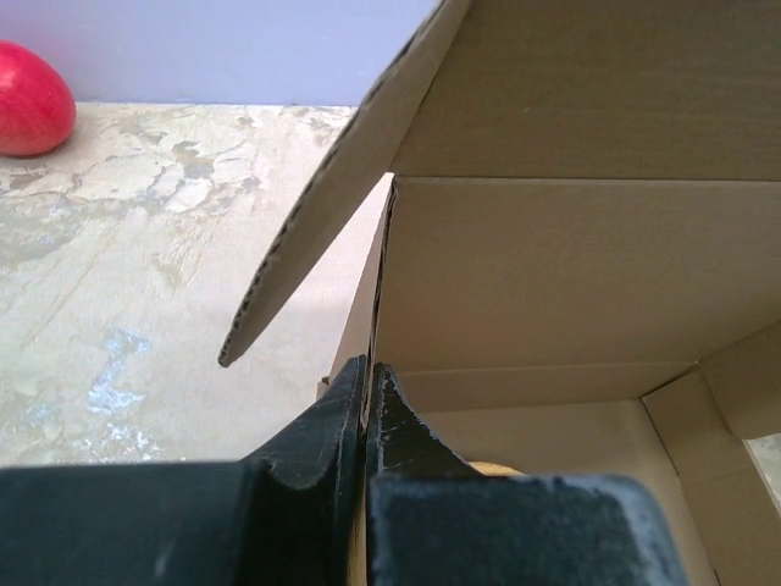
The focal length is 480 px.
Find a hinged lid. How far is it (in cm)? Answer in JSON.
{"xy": [586, 86], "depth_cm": 10.7}
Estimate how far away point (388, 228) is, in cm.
14.4
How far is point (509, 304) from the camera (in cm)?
20.0
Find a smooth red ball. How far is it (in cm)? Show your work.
Location: (27, 99)
Edge pixels: (38, 56), (38, 154)
Size in pixels = 154 - 56 = 98 px
Real size ≈ 7.0 cm
Distance = focal length * real size / size in pixels = 480 * 7.0 / 98 = 34.3 cm
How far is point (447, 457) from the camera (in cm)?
7.9
